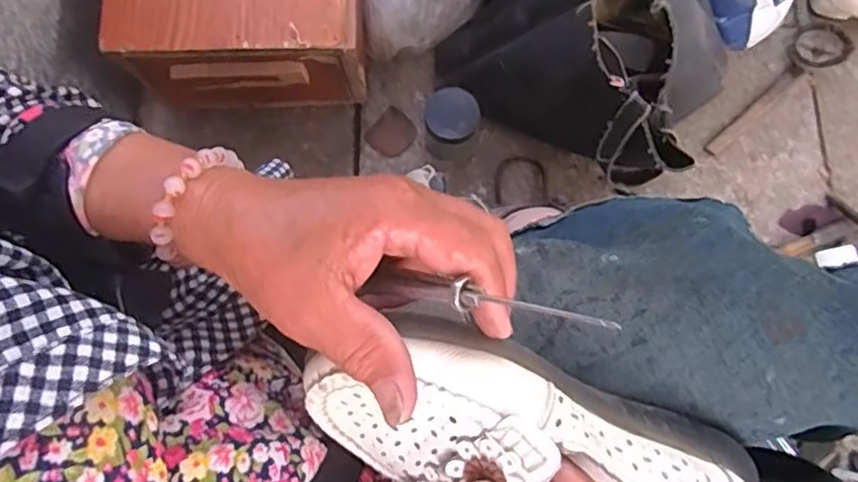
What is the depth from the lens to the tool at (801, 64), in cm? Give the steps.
Edges: (702, 149), (850, 37)
Physical size across the line of sight ≈ 24.1 cm
Size in the image = √((850 - 702)² + (149 - 37)²) = 186 px
Focal length ≈ 620 px
Depth = focal length · physical size / size in the image = 620 · 24.1 / 186 = 80.3 cm
